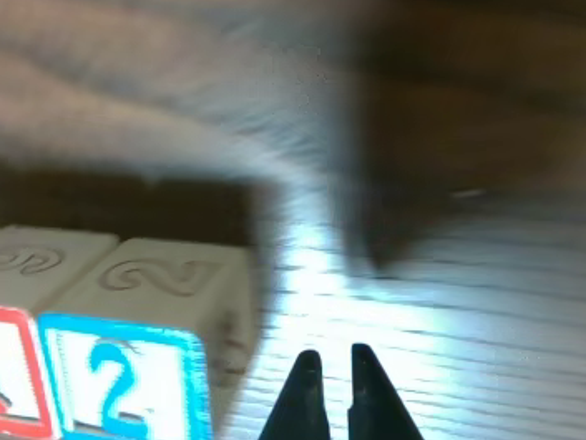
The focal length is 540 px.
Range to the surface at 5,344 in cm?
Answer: 9.5
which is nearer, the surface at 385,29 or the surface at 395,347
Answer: surface at 385,29
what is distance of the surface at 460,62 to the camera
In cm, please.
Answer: 8.7
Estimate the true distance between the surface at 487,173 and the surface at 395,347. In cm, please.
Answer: 4.2
